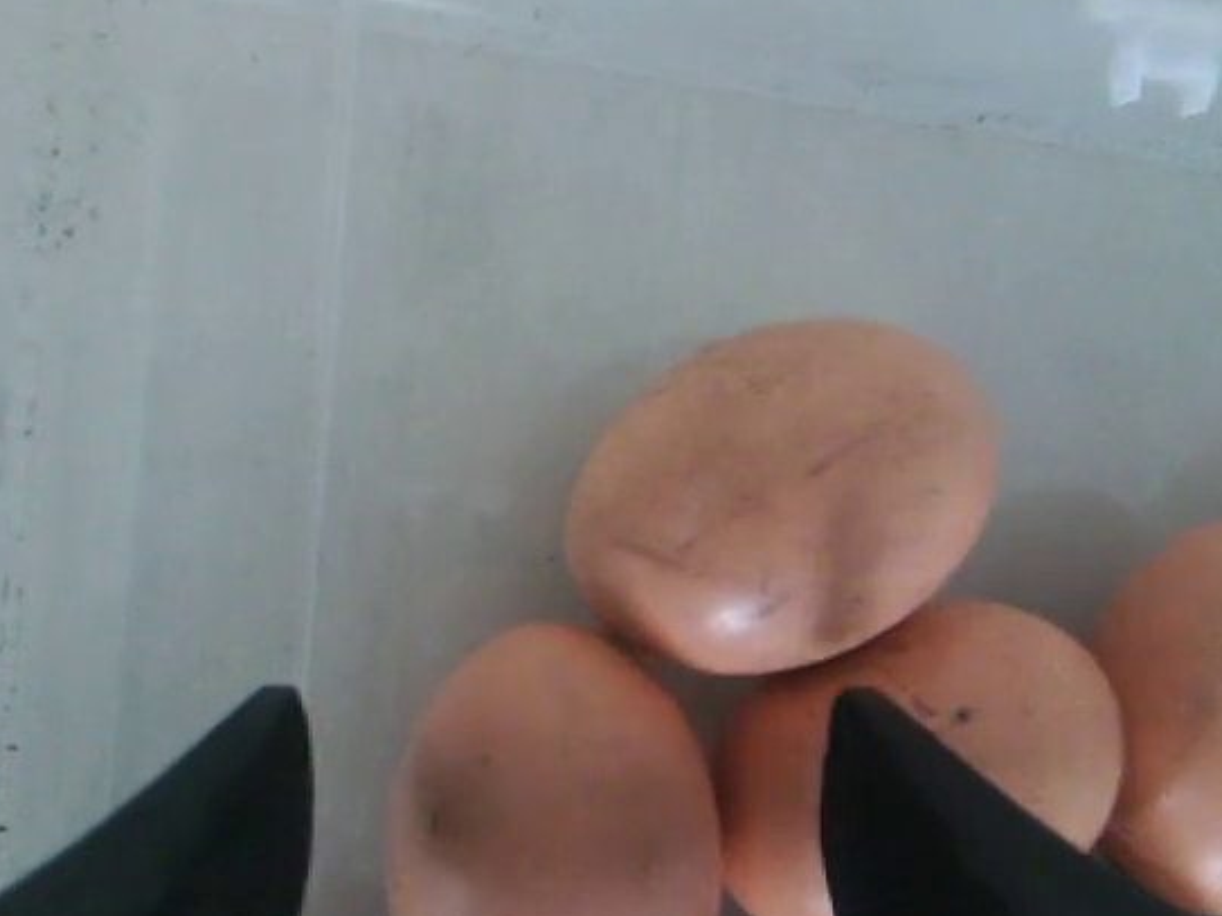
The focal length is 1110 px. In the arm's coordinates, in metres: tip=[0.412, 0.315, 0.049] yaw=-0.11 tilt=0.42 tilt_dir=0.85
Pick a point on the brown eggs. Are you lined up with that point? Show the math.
Brown eggs: at (556, 842)
Spot straight below the gripper: (570, 751)
Gap right in the image ~ -0.003 m
Gap up in the image ~ -0.008 m
Image right, in the arm's axes = (cos(yaw), sin(yaw)) = (cos(-0.11), sin(-0.11)) = (0.994, -0.110)
Image up, in the arm's axes = (-sin(yaw), cos(yaw)) = (0.110, 0.994)
Move = gap right * image right + gap up * image up = -0.003 * (0.994, -0.110) + (-0.008) * (0.110, 0.994) = (-0.004, -0.008) m
New position = tip + move = (0.412, 0.315) + (-0.004, -0.008) = (0.408, 0.307) m
Length of the move = sqrt((-0.004)**2 + (-0.008)**2) = 0.009 m
Lined up (within 0.02 m)? 0.009 < 0.02, so yes
